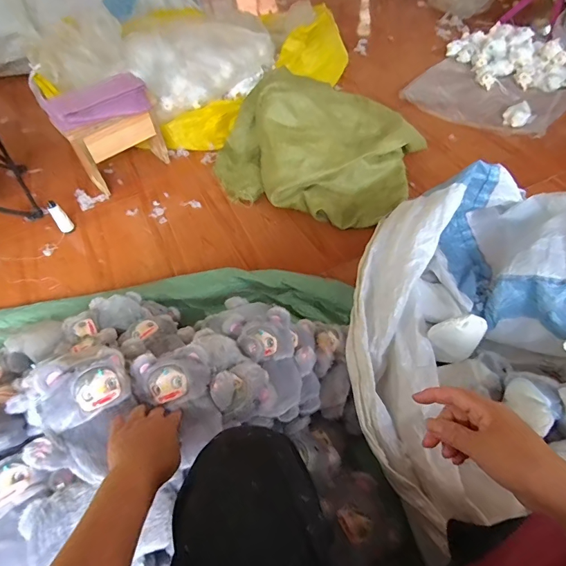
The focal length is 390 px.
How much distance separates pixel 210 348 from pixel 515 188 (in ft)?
2.40

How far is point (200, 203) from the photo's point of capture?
4.117 feet

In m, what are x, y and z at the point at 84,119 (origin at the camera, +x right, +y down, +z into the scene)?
(-0.575, -0.475, 1.132)

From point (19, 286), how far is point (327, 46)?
1.41 meters

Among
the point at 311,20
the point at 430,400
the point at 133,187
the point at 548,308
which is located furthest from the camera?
the point at 311,20

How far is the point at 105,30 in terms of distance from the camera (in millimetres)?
1483

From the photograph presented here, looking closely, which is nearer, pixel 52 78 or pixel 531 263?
pixel 531 263

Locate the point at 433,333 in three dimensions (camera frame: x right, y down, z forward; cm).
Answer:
(29.0, 9.8, 75.2)

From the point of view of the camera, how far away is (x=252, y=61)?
147.3 centimetres

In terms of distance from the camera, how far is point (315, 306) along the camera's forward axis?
965 mm

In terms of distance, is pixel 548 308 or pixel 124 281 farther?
pixel 124 281

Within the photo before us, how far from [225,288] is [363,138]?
0.66 meters

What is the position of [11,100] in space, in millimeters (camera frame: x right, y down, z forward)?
(-1258, -845, 1808)

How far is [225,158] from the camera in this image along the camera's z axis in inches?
53.67

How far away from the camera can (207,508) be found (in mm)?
377

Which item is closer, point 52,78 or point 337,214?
point 337,214

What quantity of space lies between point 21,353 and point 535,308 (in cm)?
111.1

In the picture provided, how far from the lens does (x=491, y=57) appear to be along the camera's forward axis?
61.46 inches

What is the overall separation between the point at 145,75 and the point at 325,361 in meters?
1.17

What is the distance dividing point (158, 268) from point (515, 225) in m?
0.90

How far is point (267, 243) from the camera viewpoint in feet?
3.79

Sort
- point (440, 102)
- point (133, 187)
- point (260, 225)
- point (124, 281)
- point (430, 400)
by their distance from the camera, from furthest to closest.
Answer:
point (440, 102)
point (133, 187)
point (260, 225)
point (124, 281)
point (430, 400)

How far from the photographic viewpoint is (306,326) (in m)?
0.80
